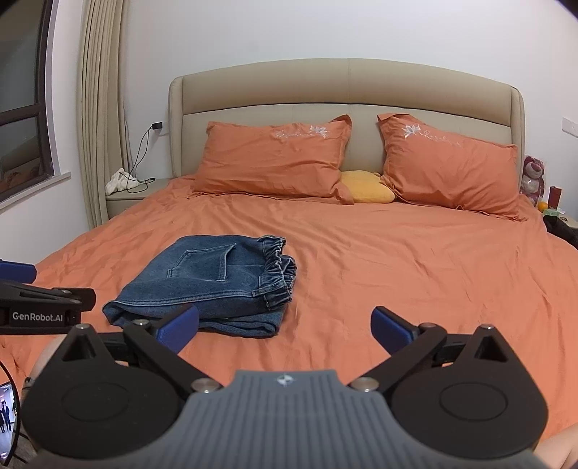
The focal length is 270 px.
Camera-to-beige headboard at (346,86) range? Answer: Roughly 43.5 in
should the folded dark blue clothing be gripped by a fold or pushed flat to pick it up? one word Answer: fold
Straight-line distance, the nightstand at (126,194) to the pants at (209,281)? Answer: Roughly 51.0 in
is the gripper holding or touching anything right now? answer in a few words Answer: no, nothing
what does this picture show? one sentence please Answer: a black two-fingered gripper faces a bed with an orange sheet, matching pillows, a small yellow cushion and some folded dark blue clothing, with a beige padded headboard behind.
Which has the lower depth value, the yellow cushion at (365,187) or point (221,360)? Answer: Point (221,360)
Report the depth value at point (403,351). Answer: Roughly 2.8 in
